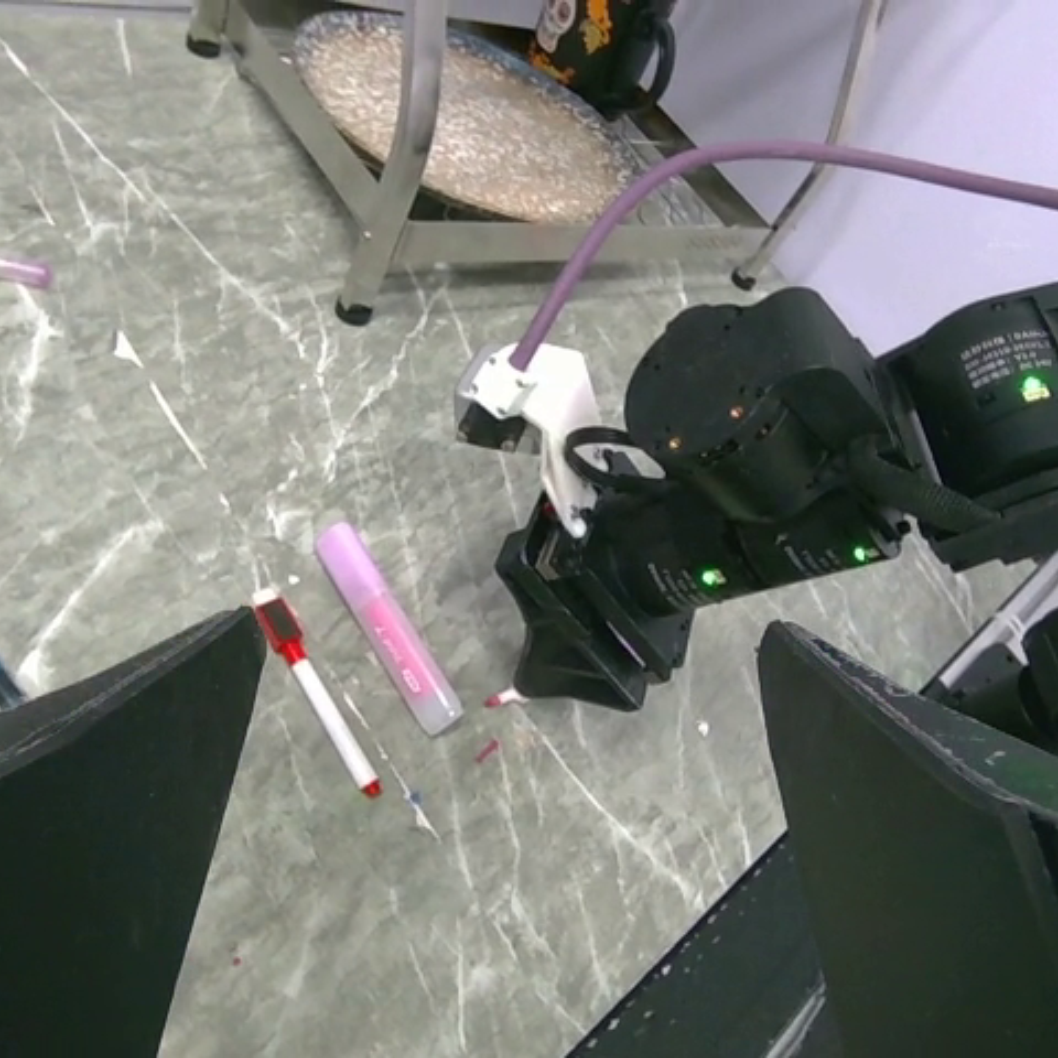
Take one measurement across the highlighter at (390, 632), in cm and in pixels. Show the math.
Actual size ≈ 11.9 cm
Edge pixels: (326, 527), (449, 729)
Apparent size = √((449 − 326)² + (729 − 527)²) = 237 px
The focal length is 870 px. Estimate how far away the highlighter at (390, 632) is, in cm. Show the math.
Distance from the camera = focal length × actual size ÷ apparent size = 870 × 11.9 ÷ 237 = 43.7 cm
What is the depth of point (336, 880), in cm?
37.1
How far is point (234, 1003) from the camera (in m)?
0.332
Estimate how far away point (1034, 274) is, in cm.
71.8
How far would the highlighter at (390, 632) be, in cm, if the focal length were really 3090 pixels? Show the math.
Distance from the camera = focal length × actual size ÷ apparent size = 3090 × 11.9 ÷ 237 = 155.2 cm
